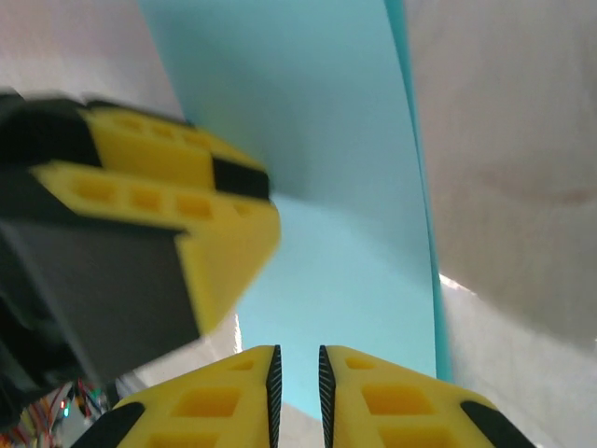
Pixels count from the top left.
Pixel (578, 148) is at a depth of 3 in.
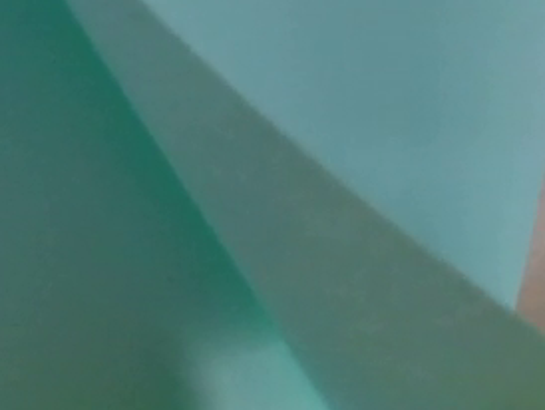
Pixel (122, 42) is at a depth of 3 in.
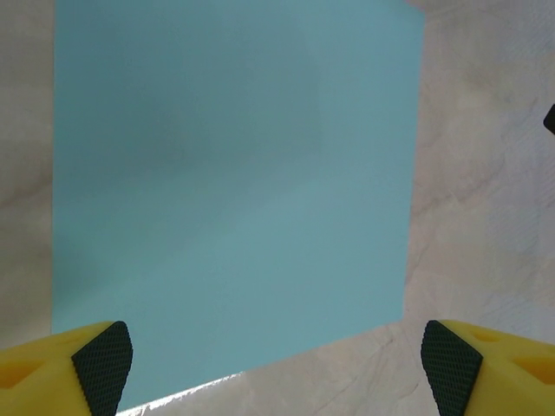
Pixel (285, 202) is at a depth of 6 in.
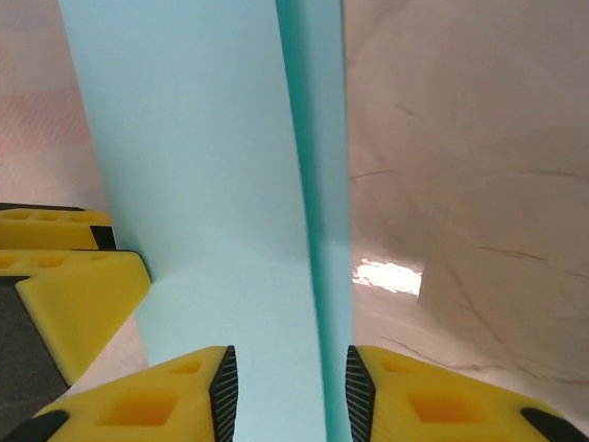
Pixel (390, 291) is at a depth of 4 in.
